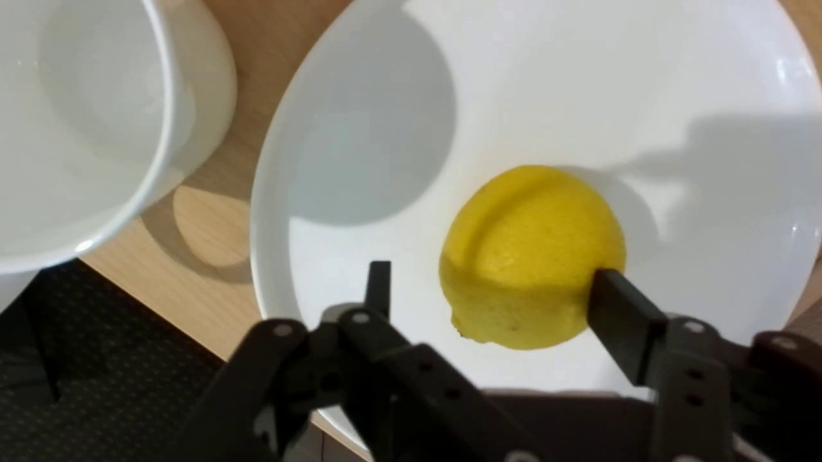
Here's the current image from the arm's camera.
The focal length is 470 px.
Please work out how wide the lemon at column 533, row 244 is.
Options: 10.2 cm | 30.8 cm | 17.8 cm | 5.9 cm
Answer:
5.9 cm
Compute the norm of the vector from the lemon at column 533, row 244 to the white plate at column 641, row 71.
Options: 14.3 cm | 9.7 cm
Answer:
9.7 cm
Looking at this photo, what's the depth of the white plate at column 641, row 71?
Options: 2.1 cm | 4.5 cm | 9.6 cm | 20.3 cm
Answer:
20.3 cm
